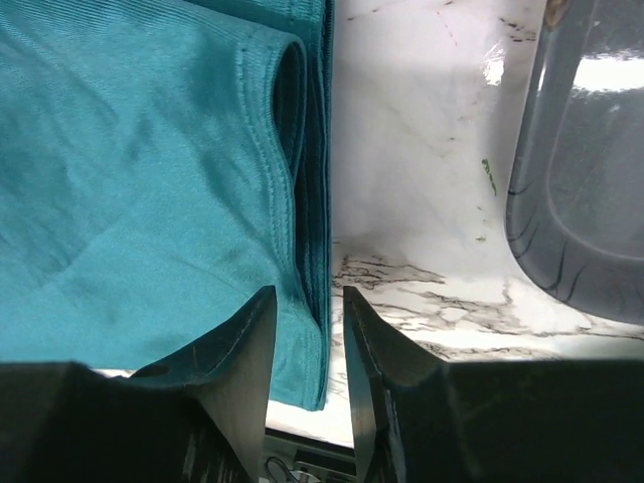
Prompt: Question for the scene: gripper goes 7 centimetres ahead in its facing direction — is the cloth at <164, 123> still beyond it? Answer yes or no.
Response: no

Prompt: right shift needed to reach the cloth at <164, 123>? Answer yes or no.
Response: no

